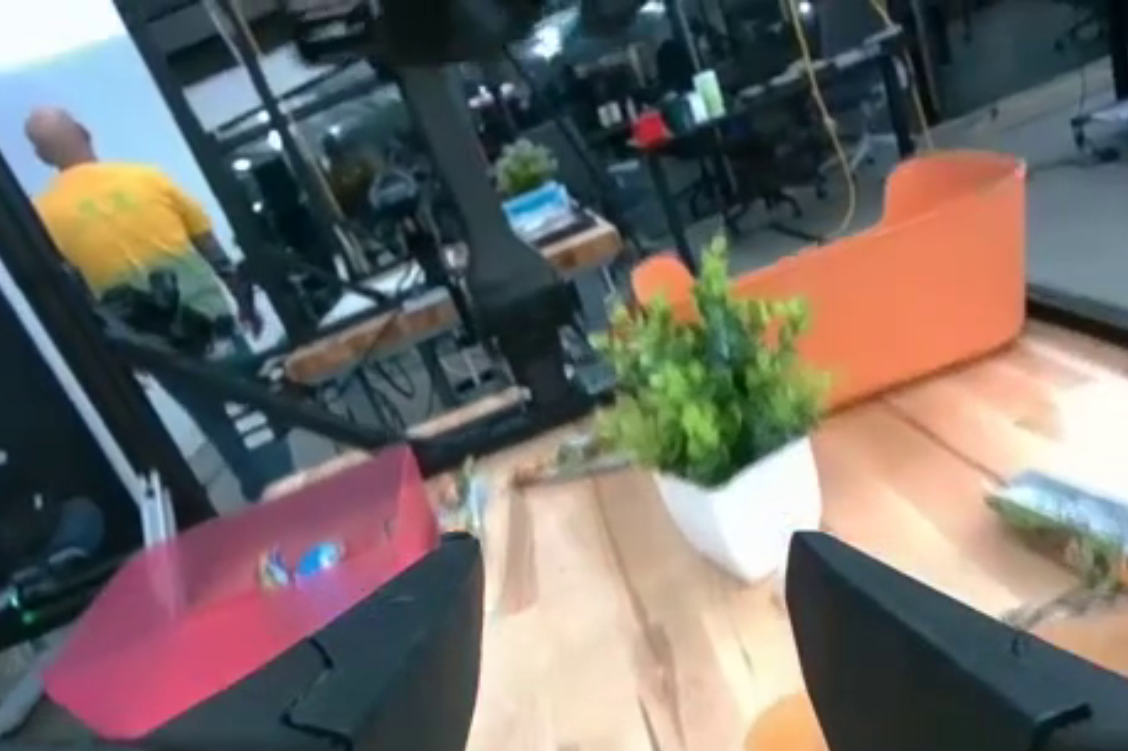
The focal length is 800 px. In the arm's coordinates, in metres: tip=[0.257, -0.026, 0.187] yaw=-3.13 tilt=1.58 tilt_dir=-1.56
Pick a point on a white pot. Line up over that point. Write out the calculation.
White pot: pixel (737, 518)
Spot straight below the gripper: below the picture
Offset right in the picture ≈ 0.017 m
Offset up in the picture ≈ 0.273 m
Picture right, in the arm's axes = (cos(yaw), sin(yaw)) = (cos(-3.13), sin(-3.13)) = (-1.000, -0.012)
Picture up, in the arm's axes = (-sin(yaw), cos(yaw)) = (0.012, -1.000)
Move = offset right × picture right + offset up × picture up = 0.017 × (-1.000, -0.012) + 0.273 × (0.012, -1.000) = (-0.014, -0.273) m
Target = tip + move = (0.257, -0.026) + (-0.014, -0.273) = (0.243, -0.299) m
Distance to move = √((-0.014)² + (-0.273)²) = 0.273 m
Lined up to begin with (within 0.02 m)? 0.273 ≥ 0.02, so no
